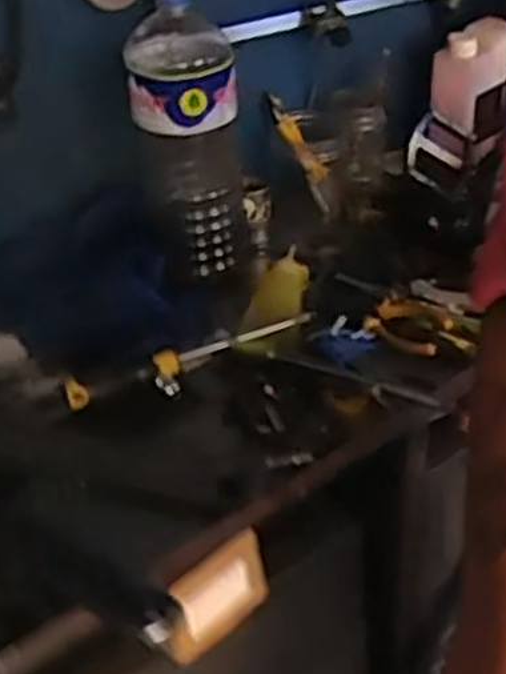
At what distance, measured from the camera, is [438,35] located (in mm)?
1149

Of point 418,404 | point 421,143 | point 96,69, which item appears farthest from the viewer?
point 421,143

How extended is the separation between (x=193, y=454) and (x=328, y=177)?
0.46 meters

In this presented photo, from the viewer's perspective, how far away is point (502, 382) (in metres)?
0.40

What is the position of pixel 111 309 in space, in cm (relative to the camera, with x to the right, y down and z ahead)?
(-13.9, -2.8, 92.6)

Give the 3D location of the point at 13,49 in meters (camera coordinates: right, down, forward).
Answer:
(-0.223, -0.271, 0.868)

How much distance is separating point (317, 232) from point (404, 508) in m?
0.37

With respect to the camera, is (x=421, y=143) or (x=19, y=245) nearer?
(x=19, y=245)

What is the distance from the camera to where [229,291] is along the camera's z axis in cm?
101.6

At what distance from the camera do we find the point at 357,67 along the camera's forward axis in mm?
1092

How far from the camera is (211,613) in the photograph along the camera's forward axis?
0.75 metres

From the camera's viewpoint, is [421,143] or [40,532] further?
[421,143]

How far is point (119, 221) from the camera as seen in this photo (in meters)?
0.99

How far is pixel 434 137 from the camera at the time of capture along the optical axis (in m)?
1.11

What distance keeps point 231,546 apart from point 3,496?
18.2 cm

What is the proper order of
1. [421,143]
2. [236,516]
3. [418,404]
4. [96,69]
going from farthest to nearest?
[421,143]
[96,69]
[418,404]
[236,516]

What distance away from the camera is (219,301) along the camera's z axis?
1009 mm

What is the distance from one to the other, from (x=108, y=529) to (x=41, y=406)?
0.575 feet

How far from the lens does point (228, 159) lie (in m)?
1.03

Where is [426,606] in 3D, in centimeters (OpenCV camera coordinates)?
(19.6, 30.1, 102.3)

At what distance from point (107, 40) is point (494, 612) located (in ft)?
2.44

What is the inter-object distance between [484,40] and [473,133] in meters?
0.12

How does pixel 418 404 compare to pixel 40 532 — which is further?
pixel 418 404
